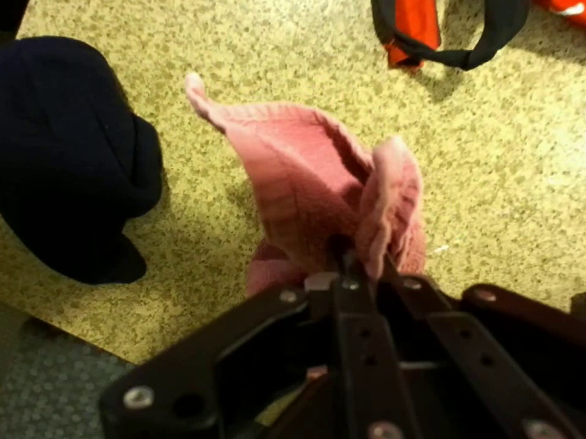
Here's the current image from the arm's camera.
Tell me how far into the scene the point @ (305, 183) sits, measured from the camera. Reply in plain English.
The depth of the point @ (305, 183) is 0.158 m.
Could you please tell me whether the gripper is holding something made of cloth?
Yes, the gripper is holding a piece of cloth.
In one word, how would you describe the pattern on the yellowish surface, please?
Speckled
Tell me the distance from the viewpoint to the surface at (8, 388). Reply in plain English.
The z-distance from the camera to the surface at (8, 388) is 0.726 m.
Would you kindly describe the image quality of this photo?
The photo is somewhat soft and grainy, with the gripper in the foreground looking dark and blurry.
